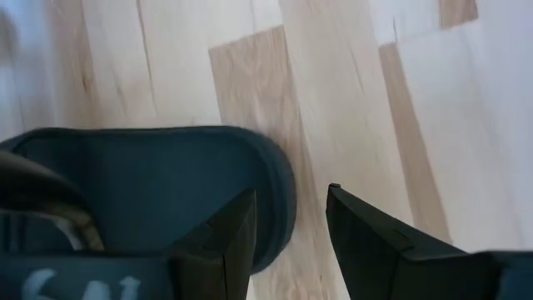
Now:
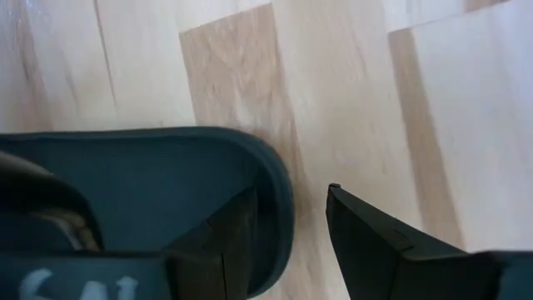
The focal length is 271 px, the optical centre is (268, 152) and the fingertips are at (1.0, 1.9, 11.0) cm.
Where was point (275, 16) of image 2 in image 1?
[286, 35]
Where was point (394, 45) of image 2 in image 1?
[383, 57]
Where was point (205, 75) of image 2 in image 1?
[229, 83]
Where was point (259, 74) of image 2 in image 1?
[273, 82]
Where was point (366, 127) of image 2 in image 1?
[362, 126]
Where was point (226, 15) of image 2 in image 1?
[247, 35]
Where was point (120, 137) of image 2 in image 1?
[159, 132]
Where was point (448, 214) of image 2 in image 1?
[436, 210]
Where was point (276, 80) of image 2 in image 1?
[287, 87]
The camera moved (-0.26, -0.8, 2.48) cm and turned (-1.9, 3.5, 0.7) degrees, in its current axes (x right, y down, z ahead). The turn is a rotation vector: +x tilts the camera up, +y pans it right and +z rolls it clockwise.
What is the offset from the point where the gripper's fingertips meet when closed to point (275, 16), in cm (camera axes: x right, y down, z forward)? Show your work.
In image 1: (286, 35)
Lens distortion: small
Corrected for the turn = (286, 35) rotated by (1.9, -3.5, -0.7) degrees = (268, 24)
Shift in y = 24 − 16 = 8 px, too small to triangulate
Estimated depth ≈ 11.6 cm
Right of the camera = (x − centre x) × depth ÷ focal length = (275 − 268) × 11.6 ÷ 271 = 0.3 cm
Down from the camera = (y − centre y) × depth ÷ focal length = (16 − 152) × 11.6 ÷ 271 = -5.8 cm
Offset = (right, down, depth) − fingertips = (0.3, -5.8, 11.6) − (1.0, 1.9, 11.0) = (-0.7, -7.7, 0.6) cm
If I closed now, would that point be between the fingertips? no
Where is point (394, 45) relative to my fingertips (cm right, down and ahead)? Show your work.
In image 1: (383, 57)
Lens distortion: small
Corrected for the turn = (383, 57) rotated by (1.9, -3.5, -0.7) degrees = (364, 48)
Shift in x = 364 − 394 = -30 px
Pixels from centre = 364 − 268 = 96 px
Depth = (focal length × move right − pixels from centre × move ahead) ÷ shift = (271 × (-0.26) − 96 × 2.48) ÷ (-30) = (-70.46 − 238.08) ÷ (-30) = -308.54 ÷ (-30) = 10.3 cm
Right of the camera = (x − centre x) × depth ÷ focal length = (394 − 268) × 10.3 ÷ 271 = 4.8 cm
Down from the camera = (y − centre y) × depth ÷ focal length = (45 − 152) × 10.3 ÷ 271 = -4.1 cm
Offset = (right, down, depth) − fingertips = (4.8, -4.1, 10.3) − (1.0, 1.9, 11.0) = (3.8, -6.0, -0.7) cm
If I closed now, would that point be between the fingertips? no
